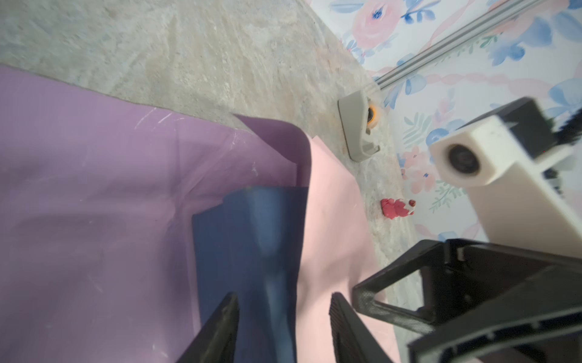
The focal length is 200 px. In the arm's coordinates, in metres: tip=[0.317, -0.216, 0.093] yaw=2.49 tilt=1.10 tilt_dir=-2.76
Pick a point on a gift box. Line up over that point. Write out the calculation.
Gift box: pixel (245, 251)
Spot straight below the gripper: (283, 299)
Offset right in the image ≈ -0.017 m
Offset up in the image ≈ 0.020 m
Image right, in the arm's axes = (cos(yaw), sin(yaw)) = (cos(2.49), sin(2.49)) = (-0.795, 0.606)
Image up, in the arm's axes = (-sin(yaw), cos(yaw)) = (-0.606, -0.795)
Move = offset right × image right + offset up × image up = -0.017 × (-0.795, 0.606) + 0.020 × (-0.606, -0.795) = (0.001, -0.026) m
Target = tip + move = (0.317, -0.216) + (0.001, -0.026) = (0.318, -0.242) m
Length of the move = √(0.001² + (-0.026)²) = 0.026 m
Lined up before the move (within 0.02 m)? 0.026 ≥ 0.02, so no
